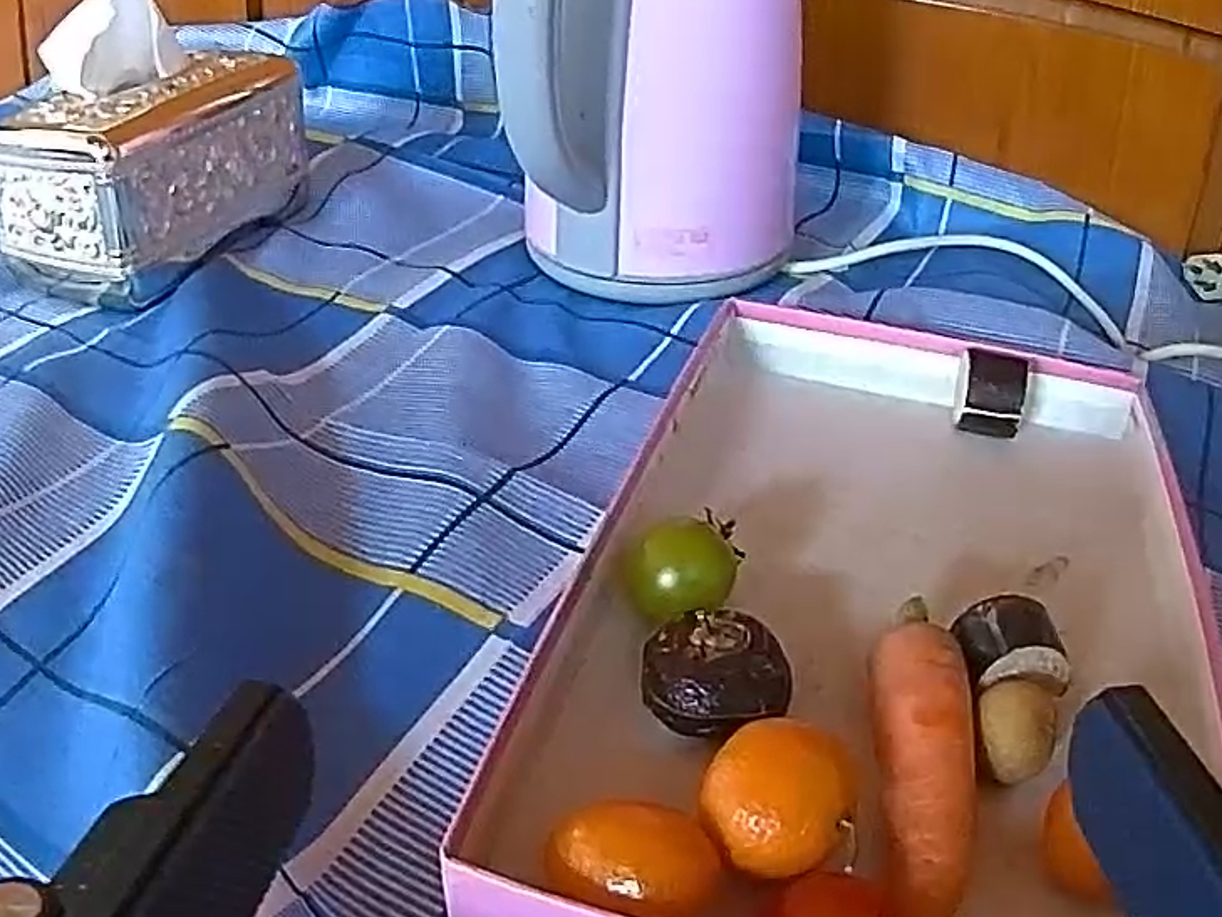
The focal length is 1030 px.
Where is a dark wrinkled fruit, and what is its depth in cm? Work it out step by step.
Location: (711, 674)
Endpoints: (643, 700), (780, 645)
Apparent span = √((780 - 643)² + (700 - 645)²) = 148 px
True span ≈ 3.9 cm
Distance = focal length · true span / apparent span = 1030 · 3.9 / 148 = 27.1 cm
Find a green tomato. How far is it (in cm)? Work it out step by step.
Location: (683, 562)
Endpoints: (626, 581), (737, 551)
Apparent span = √((737 - 626)² + (581 - 551)²) = 115 px
True span ≈ 3.3 cm
Distance = focal length · true span / apparent span = 1030 · 3.3 / 115 = 29.6 cm
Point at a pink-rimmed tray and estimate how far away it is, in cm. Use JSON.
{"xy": [803, 424], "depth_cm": 41.0}
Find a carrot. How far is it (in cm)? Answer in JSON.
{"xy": [916, 674], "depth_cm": 25.8}
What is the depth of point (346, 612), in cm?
30.0
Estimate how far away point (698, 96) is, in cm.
45.5
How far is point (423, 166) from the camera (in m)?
0.63
